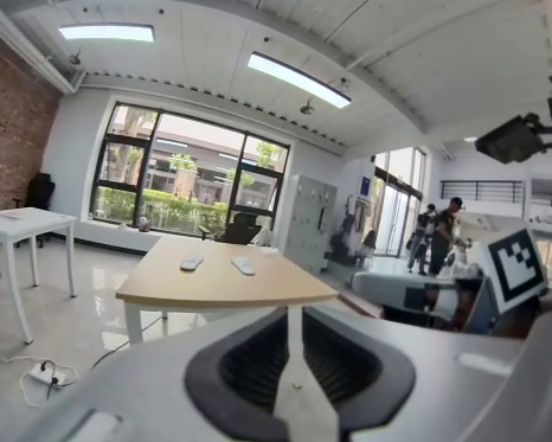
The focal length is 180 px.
- Estimate depth: the spot at pixel [222, 120].
- In camera coordinates, the spot at pixel [222, 120] has a depth of 2.77 metres.
- When you look at this photo, can you tell me which of the two, the slippers at [192, 264] or the spot at pixel [333, 61], is positioned farther away from the camera that took it?
- Of the slippers at [192, 264] and the spot at pixel [333, 61], the one farther from the camera is the spot at pixel [333, 61].
- In terms of distance from the camera, does the spot at pixel [294, 274] exceed the spot at pixel [255, 143]?
- No
- Which of the spot at pixel [269, 254] or the spot at pixel [275, 89] is the shorter distance from the camera?
- Between the spot at pixel [269, 254] and the spot at pixel [275, 89], the one closer to the camera is the spot at pixel [269, 254].
- Distance of the spot at pixel [333, 61] relative to the slippers at [192, 264]?
- Measured in 3D, the distance from the slippers at [192, 264] to the spot at pixel [333, 61] is 1.97 metres.
- Can you tell how far the spot at pixel [262, 53] is from the camera?
- From the lens, the spot at pixel [262, 53] is about 1.21 metres away.
